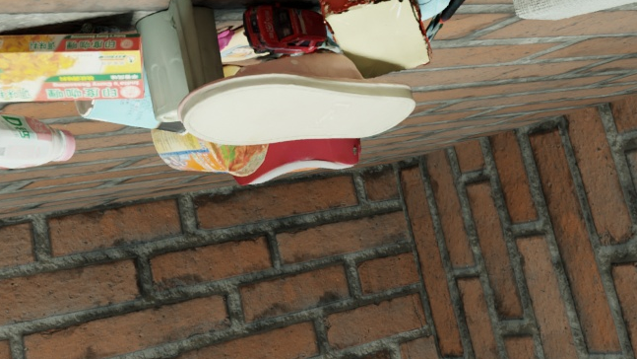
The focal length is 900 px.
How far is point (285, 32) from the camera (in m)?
0.955
